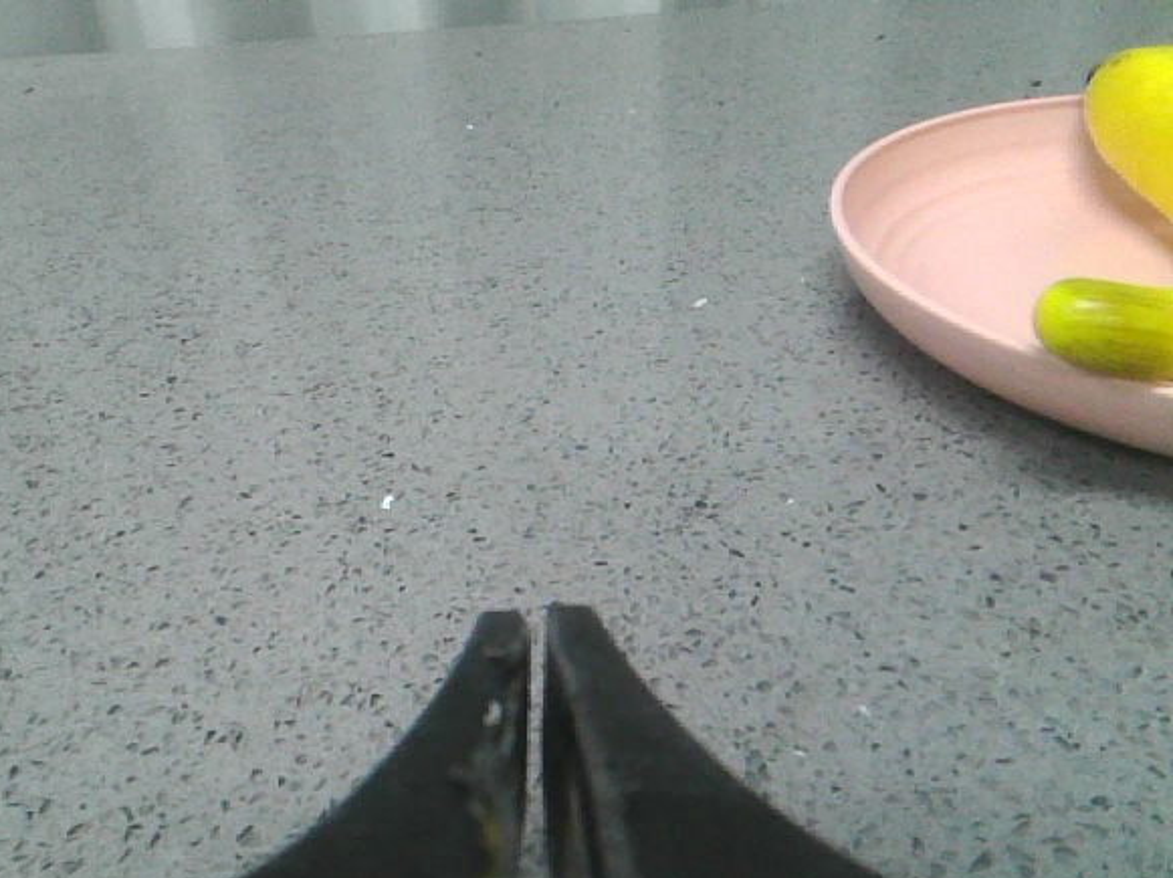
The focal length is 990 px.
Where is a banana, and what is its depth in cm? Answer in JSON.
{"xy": [1107, 325], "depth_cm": 18.3}
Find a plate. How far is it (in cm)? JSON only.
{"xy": [951, 225], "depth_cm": 30.6}
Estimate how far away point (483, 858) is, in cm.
6.3
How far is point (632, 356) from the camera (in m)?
0.270
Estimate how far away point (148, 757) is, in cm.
16.8
